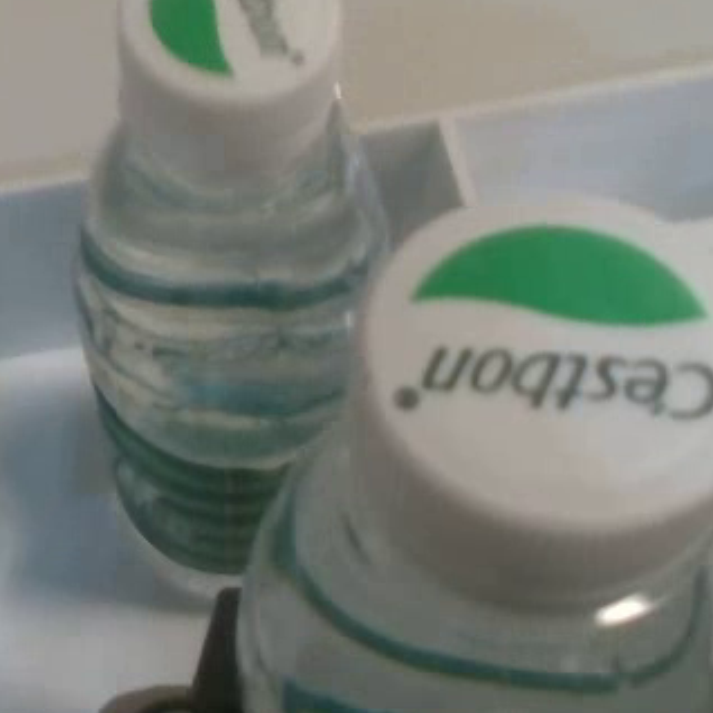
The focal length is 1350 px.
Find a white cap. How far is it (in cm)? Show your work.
Position in the image: (229, 23)
Opposite edges: (119, 52), (339, 52)
Apparent size = 339 - 119 = 220 px
Physical size ~ 3.0 cm
Depth = focal length * physical size / apparent size = 1350 * 3.0 / 220 = 18.4 cm
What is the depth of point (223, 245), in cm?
21.6
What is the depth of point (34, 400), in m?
0.375
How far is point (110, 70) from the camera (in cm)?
42.8
